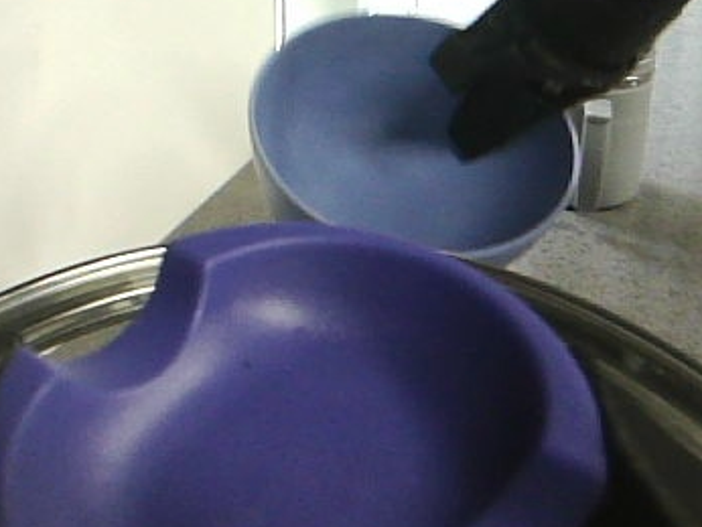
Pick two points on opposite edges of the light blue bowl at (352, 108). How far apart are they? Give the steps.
Actual size ~ 15.8 cm
Edge pixels: (253, 97), (578, 168)
Size in the image = sqrt((578 - 253)**2 + (168 - 97)**2) = 333 px
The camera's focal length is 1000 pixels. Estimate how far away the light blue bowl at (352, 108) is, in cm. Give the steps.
Distance from the camera = focal length * actual size / size in the image = 1000 * 15.8 / 333 = 47.4 cm
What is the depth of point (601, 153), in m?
0.765
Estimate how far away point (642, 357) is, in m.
0.168
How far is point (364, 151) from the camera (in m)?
0.498
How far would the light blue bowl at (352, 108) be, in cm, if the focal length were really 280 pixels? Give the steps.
Distance from the camera = focal length * actual size / size in the image = 280 * 15.8 / 333 = 13.3 cm
